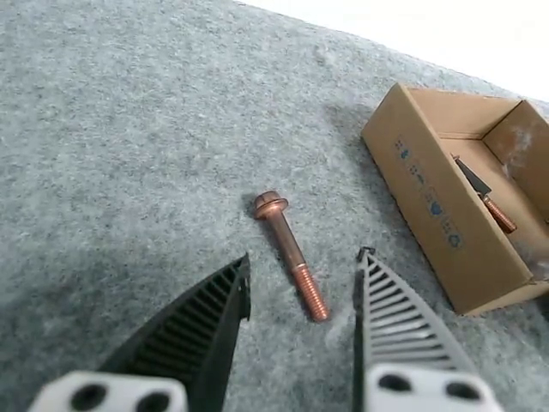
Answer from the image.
If I'm looking through this camera, how far away is the copper bolt at pixel (292, 256)?
[a] 107 millimeters [b] 53 millimeters [c] 216 millimeters
c
How far away from the viewer does the box wall at pixel (437, 207) sit?
[a] 516 millimeters [b] 123 millimeters [c] 1057 millimeters [d] 252 millimeters
d
The spot at (244, 225) is it farther from camera than the spot at (322, 24)?
[a] No [b] Yes
a
Camera-to-spot at (502, 149) range?
[a] 675 millimeters [b] 373 millimeters [c] 206 millimeters [d] 114 millimeters
b
Checking: how far is the spot at (280, 128) from my camera right now?
[a] 299 millimeters [b] 2583 millimeters [c] 613 millimeters [d] 1259 millimeters
a
Tell me the distance from the viewpoint to the spot at (431, 81).
[a] 149 millimeters [b] 258 millimeters [c] 446 millimeters [d] 773 millimeters
c
distance from camera to the spot at (325, 197)?
[a] 543 millimeters [b] 131 millimeters [c] 267 millimeters [d] 1106 millimeters
c
What is the depth value of the spot at (18, 289)?
[a] 167 millimeters [b] 82 millimeters
a
